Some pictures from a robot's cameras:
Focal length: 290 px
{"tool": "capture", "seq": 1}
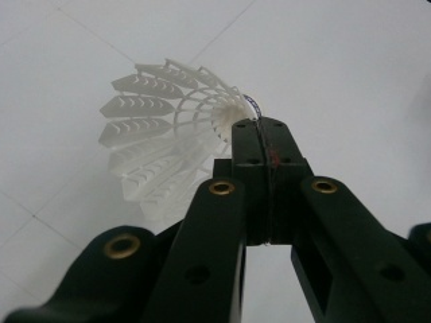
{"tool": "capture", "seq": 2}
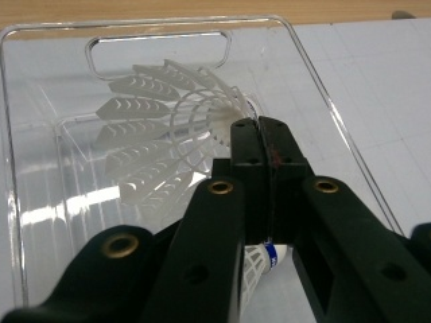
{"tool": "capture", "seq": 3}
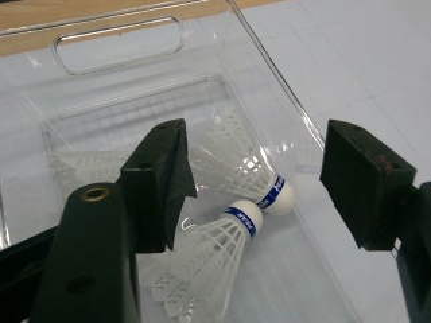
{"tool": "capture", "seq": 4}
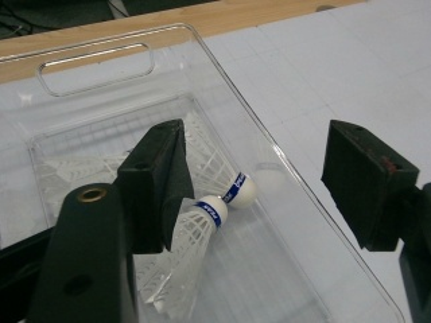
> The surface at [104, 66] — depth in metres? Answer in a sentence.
The image puts the surface at [104, 66] at a depth of 0.323 m.
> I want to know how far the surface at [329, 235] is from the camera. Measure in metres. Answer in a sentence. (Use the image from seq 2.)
In camera coordinates, the surface at [329, 235] has a depth of 0.062 m.
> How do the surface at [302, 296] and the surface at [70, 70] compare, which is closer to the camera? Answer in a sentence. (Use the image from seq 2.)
Of the surface at [70, 70] and the surface at [302, 296], the one nearer the lens is the surface at [302, 296].
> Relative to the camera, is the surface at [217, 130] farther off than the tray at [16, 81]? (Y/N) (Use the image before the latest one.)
N
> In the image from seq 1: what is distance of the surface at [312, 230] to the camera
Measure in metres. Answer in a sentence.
The distance from the camera to the surface at [312, 230] is 0.071 m.
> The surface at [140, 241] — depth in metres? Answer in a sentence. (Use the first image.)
The z-distance from the camera to the surface at [140, 241] is 0.064 m.
